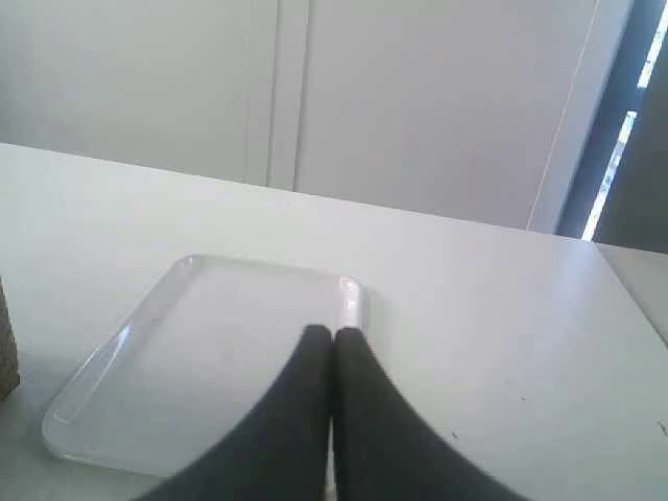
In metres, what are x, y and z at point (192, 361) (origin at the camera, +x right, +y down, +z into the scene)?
(-0.111, 0.106, 0.408)

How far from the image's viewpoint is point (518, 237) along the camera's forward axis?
27.96 inches

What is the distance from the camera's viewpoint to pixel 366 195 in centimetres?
90.6

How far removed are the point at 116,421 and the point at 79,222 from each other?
335 mm

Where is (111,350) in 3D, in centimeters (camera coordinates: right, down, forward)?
(-17.6, 9.8, 41.2)

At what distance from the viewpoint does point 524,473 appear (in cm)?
34.5

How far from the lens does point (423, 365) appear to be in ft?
1.432

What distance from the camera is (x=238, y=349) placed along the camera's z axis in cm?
42.7

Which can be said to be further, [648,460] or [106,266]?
[106,266]

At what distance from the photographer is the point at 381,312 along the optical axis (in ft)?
1.653

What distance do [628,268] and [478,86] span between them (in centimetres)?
34.9

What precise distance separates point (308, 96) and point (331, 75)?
0.051 meters

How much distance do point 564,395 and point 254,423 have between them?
0.411 m

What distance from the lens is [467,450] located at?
35.9cm

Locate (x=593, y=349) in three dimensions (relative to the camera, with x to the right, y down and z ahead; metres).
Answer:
(0.243, 0.114, 0.484)

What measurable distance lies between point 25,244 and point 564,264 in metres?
0.624

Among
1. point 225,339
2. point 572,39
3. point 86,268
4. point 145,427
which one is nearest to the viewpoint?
point 145,427

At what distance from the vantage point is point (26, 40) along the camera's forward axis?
2.917ft

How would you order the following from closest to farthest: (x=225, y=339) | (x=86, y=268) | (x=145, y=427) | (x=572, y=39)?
1. (x=145, y=427)
2. (x=225, y=339)
3. (x=86, y=268)
4. (x=572, y=39)

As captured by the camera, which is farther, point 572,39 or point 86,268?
point 572,39

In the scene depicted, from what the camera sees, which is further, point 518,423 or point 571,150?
point 571,150

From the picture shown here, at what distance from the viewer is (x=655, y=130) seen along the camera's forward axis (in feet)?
2.820

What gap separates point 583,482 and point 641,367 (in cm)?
17.1
